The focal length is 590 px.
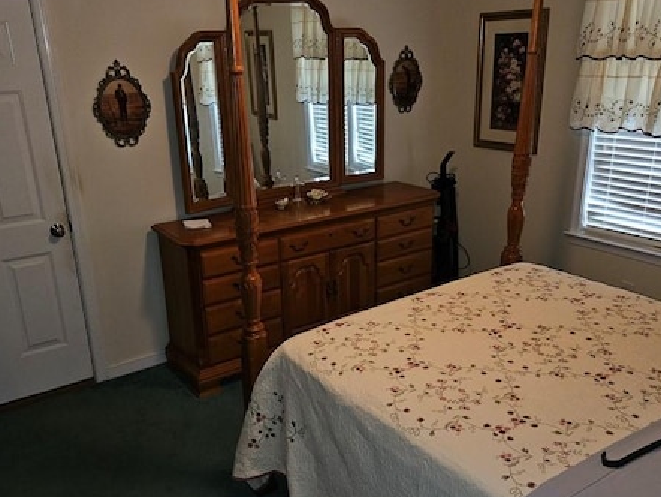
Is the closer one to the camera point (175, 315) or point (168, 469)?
point (168, 469)

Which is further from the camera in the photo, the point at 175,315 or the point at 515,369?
the point at 175,315

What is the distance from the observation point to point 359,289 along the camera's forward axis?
3.69 metres

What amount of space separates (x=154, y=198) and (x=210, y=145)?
1.36 ft

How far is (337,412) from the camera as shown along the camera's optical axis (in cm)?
180

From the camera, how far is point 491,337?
2.10 metres

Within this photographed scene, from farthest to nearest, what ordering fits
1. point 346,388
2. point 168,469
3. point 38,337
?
point 38,337 → point 168,469 → point 346,388

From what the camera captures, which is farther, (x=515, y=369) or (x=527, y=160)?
(x=527, y=160)

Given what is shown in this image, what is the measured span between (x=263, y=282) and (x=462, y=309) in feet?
4.11

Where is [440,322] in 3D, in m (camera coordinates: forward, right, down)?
(2.23, 0.42, 0.28)

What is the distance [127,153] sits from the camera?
3092 millimetres

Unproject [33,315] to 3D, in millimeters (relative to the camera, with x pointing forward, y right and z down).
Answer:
(3019, -1539, 347)

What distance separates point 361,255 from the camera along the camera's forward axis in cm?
362

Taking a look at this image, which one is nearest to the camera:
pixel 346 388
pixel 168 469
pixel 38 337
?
pixel 346 388

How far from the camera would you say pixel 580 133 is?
3472 mm

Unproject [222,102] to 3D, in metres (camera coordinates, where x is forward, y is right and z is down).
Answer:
(3.23, -0.59, -0.78)

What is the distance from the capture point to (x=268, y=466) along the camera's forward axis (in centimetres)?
213

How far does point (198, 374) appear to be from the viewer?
311 cm

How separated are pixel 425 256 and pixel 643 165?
139cm

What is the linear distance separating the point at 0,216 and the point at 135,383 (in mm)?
1118

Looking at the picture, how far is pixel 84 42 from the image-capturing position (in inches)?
113

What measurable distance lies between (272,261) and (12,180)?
52.4 inches

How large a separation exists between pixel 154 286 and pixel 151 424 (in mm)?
808
